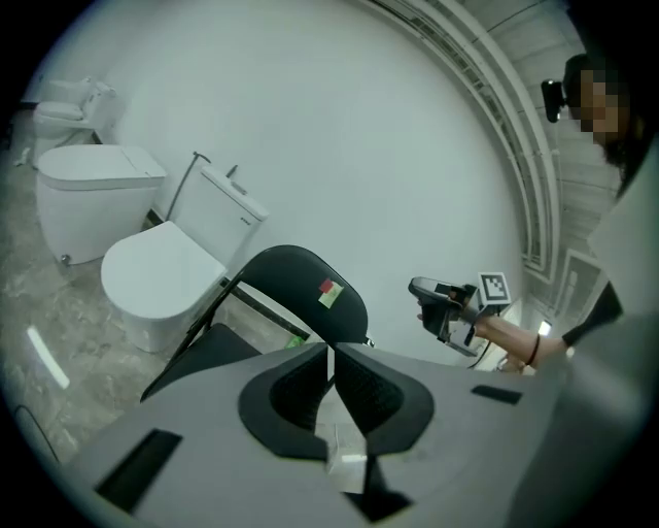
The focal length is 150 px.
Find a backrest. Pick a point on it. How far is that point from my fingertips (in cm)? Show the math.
Where the fingertips would meet: at (342, 336), depth ~ 11.0 cm
Backrest: at (289, 273), depth ~ 45.2 cm
Ahead = object depth - fingertip depth = 45.2 - 11.0 = 34.2 cm
Right of the fingertips ~ -13.3 cm
Down from the fingertips ~ -2.7 cm
Straight-line distance = sqrt(ahead**2 + right**2 + down**2) = sqrt(34.2**2 + (-13.3)**2 + (-2.7)**2) = 36.8 cm
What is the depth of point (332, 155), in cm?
84.4
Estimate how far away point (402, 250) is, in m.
1.10
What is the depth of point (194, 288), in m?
0.45
